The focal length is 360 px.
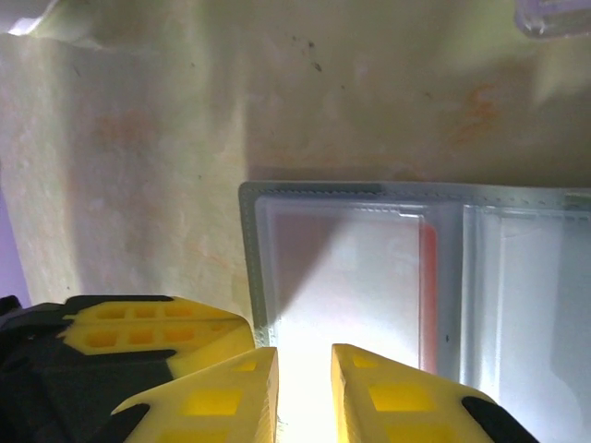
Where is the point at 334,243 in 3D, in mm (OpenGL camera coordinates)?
(11, -6, -107)

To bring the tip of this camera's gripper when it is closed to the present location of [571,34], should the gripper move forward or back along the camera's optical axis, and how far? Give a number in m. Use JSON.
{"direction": "back", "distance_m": 0.021}

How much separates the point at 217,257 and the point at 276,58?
0.302 ft

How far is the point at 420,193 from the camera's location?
99mm

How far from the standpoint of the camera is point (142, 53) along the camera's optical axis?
0.568 feet

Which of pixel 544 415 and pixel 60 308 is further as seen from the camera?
pixel 60 308

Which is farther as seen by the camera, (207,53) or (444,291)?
(207,53)

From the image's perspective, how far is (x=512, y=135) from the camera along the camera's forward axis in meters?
0.08

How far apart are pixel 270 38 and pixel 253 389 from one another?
10.8 centimetres

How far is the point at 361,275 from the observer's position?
0.341 ft

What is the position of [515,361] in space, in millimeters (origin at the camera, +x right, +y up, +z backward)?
(51, -33, -84)

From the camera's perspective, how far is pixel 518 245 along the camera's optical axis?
7.8cm

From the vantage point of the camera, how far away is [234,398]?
0.228ft

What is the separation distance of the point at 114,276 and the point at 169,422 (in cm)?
23.3

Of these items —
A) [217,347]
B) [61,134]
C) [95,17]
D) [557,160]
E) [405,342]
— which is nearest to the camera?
[557,160]

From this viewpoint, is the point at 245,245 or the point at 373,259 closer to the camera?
the point at 373,259

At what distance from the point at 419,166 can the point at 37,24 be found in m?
0.29

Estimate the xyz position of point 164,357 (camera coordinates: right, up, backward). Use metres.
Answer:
(-0.041, -0.042, -0.110)

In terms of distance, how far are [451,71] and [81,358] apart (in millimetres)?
128

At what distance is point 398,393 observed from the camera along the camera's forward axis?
7.1 centimetres

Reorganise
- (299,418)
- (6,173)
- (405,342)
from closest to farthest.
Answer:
1. (405,342)
2. (299,418)
3. (6,173)

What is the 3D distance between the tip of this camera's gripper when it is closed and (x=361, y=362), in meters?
0.02

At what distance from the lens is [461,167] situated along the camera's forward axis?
91 millimetres

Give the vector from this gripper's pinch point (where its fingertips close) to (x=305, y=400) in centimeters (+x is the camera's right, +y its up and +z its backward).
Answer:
(0.1, -3.4, -4.8)

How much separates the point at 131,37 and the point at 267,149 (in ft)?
0.35

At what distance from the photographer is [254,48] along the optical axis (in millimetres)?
127

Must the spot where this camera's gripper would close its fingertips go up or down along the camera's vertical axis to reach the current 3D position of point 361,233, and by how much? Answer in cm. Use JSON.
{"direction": "up", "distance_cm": 3.3}
